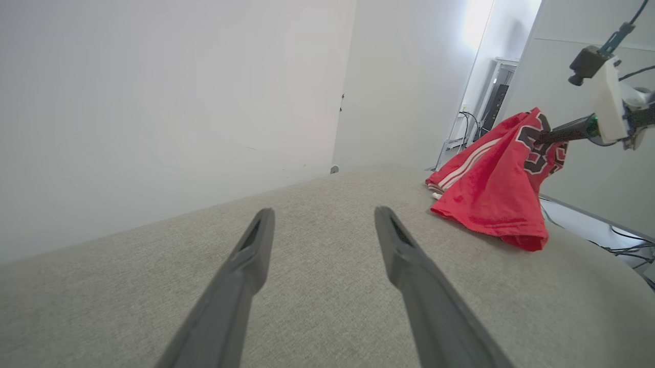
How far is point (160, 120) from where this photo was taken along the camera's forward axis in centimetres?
37.6

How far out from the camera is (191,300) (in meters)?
0.192

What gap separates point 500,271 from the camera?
271mm

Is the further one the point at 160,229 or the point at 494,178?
the point at 494,178

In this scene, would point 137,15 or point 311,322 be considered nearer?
point 311,322

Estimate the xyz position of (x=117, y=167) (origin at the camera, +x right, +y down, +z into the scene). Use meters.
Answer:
(-0.305, -0.012, 0.357)

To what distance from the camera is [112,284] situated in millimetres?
200

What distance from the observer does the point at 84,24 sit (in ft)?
0.904

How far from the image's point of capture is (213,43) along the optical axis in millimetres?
384

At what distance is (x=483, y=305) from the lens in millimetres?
224

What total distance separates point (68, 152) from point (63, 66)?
0.107 meters

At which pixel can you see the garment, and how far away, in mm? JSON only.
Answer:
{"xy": [499, 194], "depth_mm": 340}

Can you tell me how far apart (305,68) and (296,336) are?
491 mm

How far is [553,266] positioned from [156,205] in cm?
57.5

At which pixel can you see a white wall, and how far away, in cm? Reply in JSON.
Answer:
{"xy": [154, 102], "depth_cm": 36.1}

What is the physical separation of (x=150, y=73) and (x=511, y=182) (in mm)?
516

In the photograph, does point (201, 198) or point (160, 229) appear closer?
point (160, 229)

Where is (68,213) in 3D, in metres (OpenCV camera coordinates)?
(-0.358, 0.052, 0.331)

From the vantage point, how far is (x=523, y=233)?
299mm
